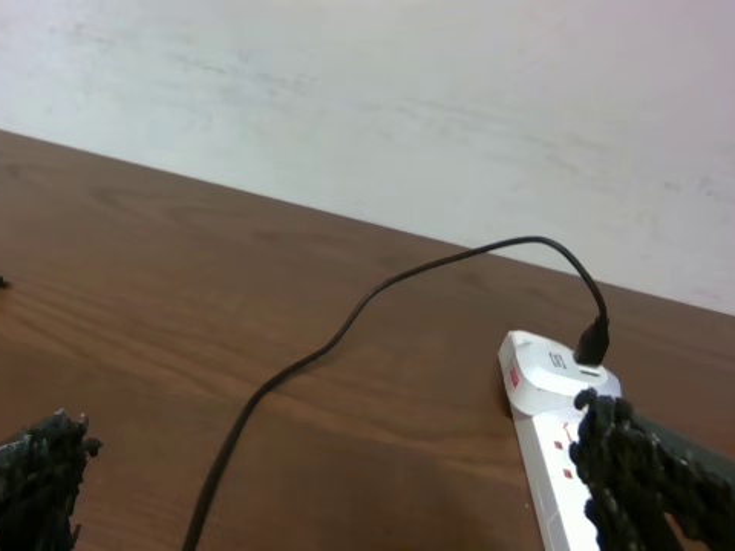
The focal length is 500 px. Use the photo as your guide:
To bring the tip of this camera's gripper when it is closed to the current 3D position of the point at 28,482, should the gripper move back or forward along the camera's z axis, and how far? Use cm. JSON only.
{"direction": "back", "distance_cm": 2.0}

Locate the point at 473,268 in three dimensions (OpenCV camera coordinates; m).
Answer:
(0.117, -0.008, 0.570)

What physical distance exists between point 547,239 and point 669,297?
173 mm

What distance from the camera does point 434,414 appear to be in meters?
0.356

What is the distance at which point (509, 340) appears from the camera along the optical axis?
38.9cm

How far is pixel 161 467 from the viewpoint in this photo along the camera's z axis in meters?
0.264

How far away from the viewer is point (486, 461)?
1.083 feet

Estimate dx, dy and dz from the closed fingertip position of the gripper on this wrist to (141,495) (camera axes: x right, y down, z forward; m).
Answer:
(-0.108, 0.081, 0.154)

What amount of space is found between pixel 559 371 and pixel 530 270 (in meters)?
0.272

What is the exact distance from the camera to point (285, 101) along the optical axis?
55.4 centimetres

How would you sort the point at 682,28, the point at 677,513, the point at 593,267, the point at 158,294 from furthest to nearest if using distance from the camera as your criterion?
the point at 593,267, the point at 682,28, the point at 158,294, the point at 677,513

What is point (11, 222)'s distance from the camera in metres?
0.431

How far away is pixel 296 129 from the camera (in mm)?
568

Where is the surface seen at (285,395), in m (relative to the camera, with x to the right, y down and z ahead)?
(-0.056, 0.082, 0.335)

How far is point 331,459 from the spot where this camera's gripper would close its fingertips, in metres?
0.220

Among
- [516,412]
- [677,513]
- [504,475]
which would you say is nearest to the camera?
[677,513]

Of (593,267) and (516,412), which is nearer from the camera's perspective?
(516,412)

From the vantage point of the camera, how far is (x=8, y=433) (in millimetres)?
256

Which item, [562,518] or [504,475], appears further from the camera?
[504,475]

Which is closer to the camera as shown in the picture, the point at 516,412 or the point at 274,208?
the point at 516,412

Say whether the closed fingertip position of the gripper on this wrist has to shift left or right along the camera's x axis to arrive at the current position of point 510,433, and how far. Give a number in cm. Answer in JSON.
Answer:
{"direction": "right", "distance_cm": 10.8}

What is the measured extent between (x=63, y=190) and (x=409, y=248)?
0.387 m

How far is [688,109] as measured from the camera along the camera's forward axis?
0.534 meters

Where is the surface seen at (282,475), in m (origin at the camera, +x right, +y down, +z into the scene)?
(-0.049, 0.114, 0.281)

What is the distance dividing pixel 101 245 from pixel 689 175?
607mm

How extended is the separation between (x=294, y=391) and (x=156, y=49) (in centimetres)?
43.2

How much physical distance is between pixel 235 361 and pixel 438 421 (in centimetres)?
14.9
